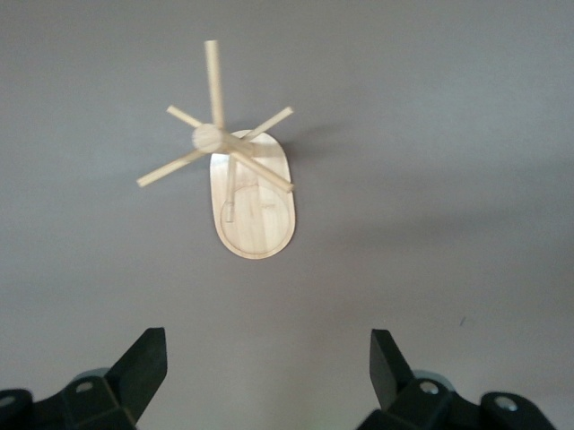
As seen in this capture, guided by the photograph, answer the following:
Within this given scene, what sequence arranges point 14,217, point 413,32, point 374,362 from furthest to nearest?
point 14,217 → point 413,32 → point 374,362

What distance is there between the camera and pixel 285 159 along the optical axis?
0.580 meters

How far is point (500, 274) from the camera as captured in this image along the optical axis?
0.623 metres

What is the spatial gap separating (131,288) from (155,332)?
537 millimetres

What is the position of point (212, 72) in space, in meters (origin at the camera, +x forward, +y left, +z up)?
(0.324, 0.073, 0.138)

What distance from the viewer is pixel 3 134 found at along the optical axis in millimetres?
581

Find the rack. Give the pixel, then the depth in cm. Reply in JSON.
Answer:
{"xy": [243, 179], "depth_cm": 58.6}

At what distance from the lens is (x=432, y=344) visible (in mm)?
645

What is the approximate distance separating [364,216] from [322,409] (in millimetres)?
384

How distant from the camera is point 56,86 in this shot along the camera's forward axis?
1.869 feet

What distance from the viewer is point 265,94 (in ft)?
1.884

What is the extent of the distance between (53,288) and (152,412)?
30.0 centimetres

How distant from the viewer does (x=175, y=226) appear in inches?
23.98

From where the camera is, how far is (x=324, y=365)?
2.137 ft

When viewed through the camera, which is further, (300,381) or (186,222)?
(300,381)

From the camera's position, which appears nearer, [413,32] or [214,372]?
[413,32]

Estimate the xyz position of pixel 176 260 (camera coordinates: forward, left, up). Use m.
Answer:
(0.618, 0.202, -0.074)

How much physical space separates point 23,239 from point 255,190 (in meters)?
0.422
